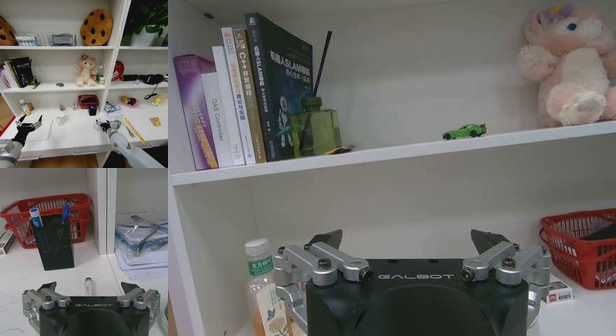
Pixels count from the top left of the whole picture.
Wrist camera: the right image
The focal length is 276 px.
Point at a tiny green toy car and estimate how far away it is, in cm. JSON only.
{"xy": [464, 132], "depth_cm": 50.9}
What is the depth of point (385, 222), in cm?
70.7
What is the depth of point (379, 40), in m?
0.656
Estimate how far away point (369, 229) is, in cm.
70.9
